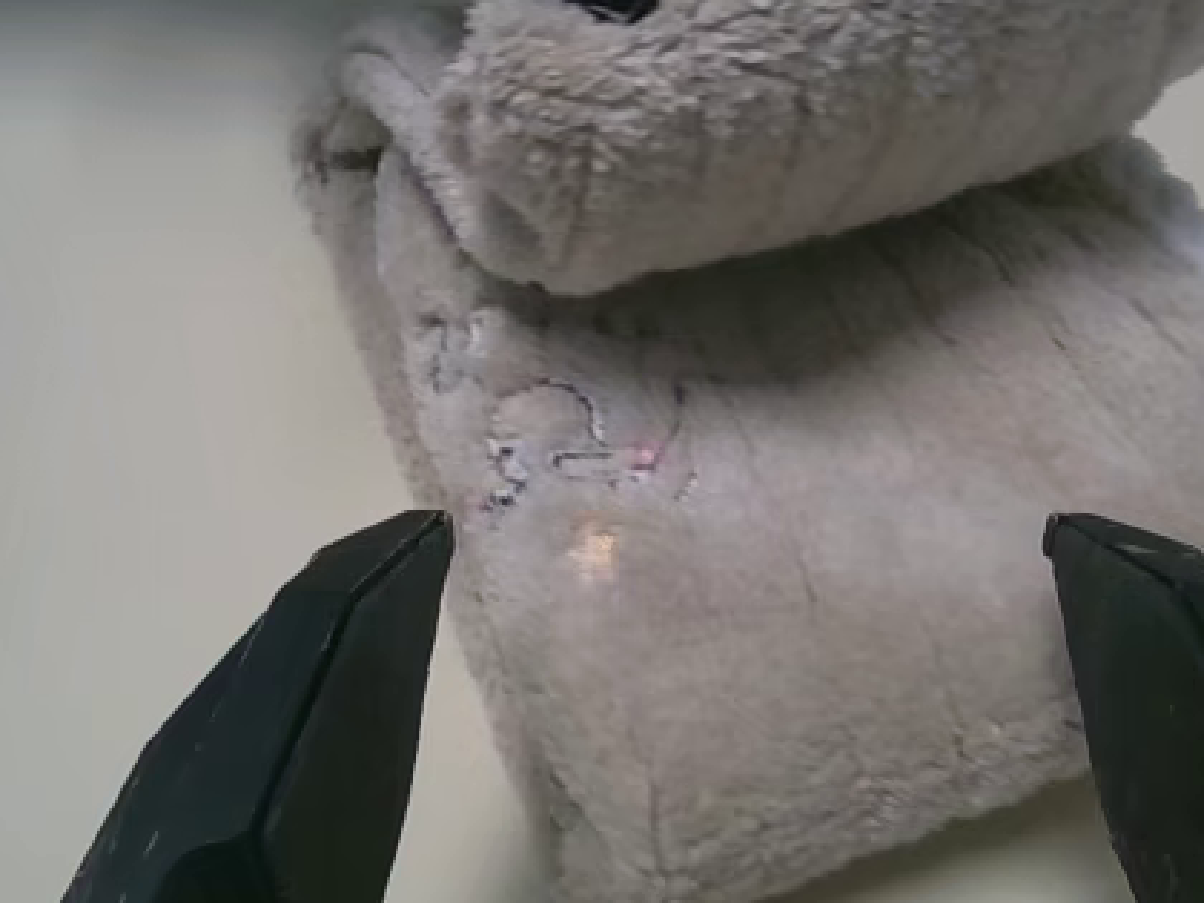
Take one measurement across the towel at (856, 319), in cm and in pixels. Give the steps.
True size ≈ 13.5 cm
Edges: (410, 475), (1192, 203)
Apparent size = sqrt((1192 - 410)^2 + (475 - 203)^2) = 828 px
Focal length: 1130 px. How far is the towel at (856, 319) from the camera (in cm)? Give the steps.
Distance = focal length * true size / apparent size = 1130 * 13.5 / 828 = 18.4 cm
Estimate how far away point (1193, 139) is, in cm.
28.1
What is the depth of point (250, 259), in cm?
22.1
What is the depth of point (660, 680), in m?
0.14
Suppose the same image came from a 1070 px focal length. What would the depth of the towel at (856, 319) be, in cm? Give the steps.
Distance = focal length * true size / apparent size = 1070 * 13.5 / 828 = 17.4 cm
